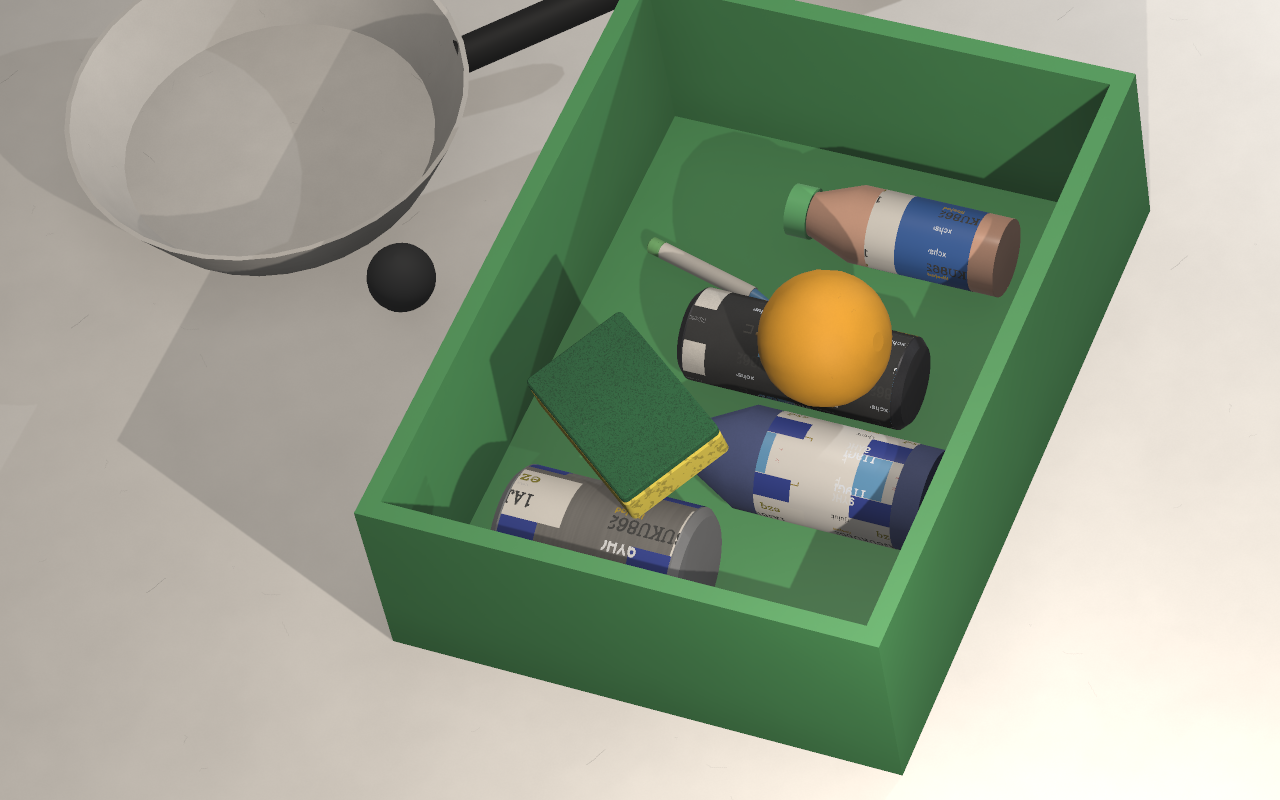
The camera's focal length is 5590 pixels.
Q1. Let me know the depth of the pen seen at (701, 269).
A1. The depth is 3.18 metres.

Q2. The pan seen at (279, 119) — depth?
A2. The camera is 3.31 metres from the pan seen at (279, 119).

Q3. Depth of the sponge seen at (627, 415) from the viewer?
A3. Around 3.00 metres.

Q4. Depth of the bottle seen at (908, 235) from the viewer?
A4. The camera is 3.13 metres from the bottle seen at (908, 235).

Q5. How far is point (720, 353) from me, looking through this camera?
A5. Depth: 3.10 metres.

